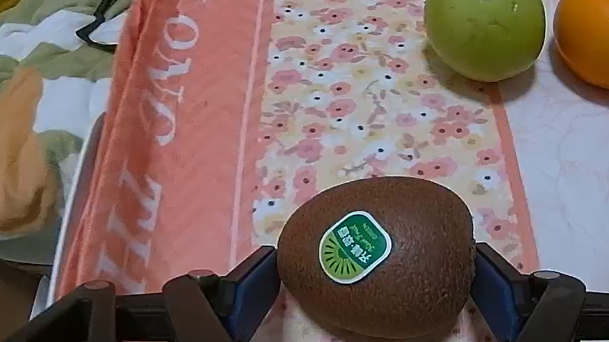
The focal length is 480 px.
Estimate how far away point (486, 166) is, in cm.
19.7
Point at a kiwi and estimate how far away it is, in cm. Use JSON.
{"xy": [375, 264], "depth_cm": 12.7}
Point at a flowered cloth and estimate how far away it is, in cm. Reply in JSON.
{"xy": [350, 59], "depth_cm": 23.0}
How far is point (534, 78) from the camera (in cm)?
22.3
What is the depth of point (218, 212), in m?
0.187
